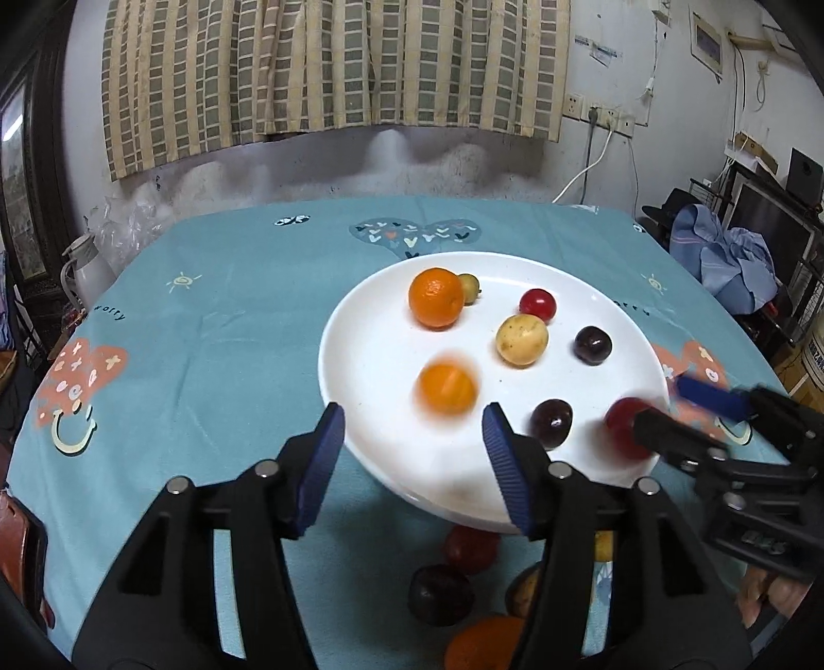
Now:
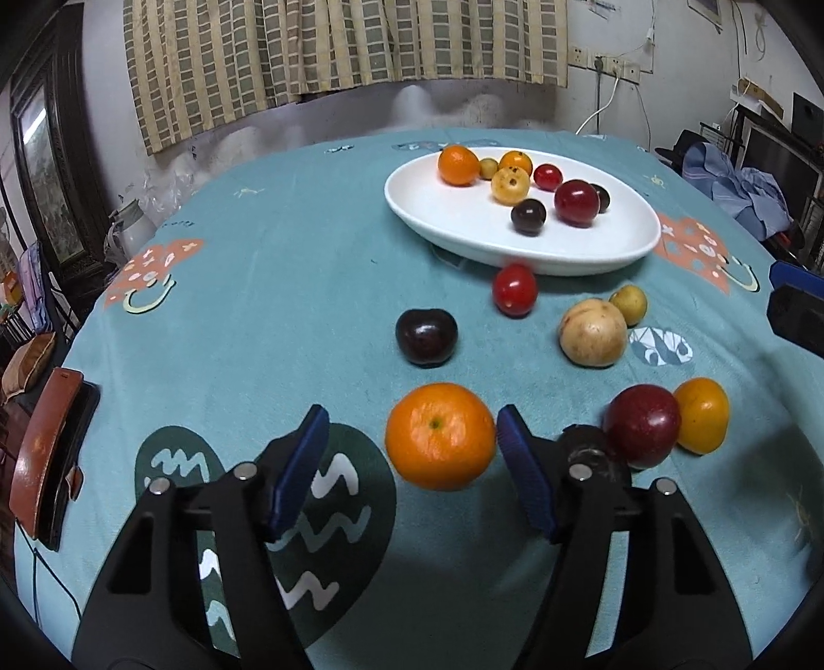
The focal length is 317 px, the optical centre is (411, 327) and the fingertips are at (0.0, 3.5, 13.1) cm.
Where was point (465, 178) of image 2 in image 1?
[441, 319]
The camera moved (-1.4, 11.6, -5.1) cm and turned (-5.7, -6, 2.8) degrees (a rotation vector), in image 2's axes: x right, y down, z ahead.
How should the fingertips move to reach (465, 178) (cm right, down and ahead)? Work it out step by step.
Match in image 1: (441, 319)
Lens distortion: too large to triangulate
Estimated depth ≈ 30.5 cm
Right of the camera ≈ 5.6 cm
Down from the camera ≈ -15.7 cm
Offset = (right, down, depth) - fingertips = (5.6, -15.7, 30.5) - (0.0, 3.5, 13.1) = (5.6, -19.2, 17.4) cm
Is that point where the fingertips would close? no
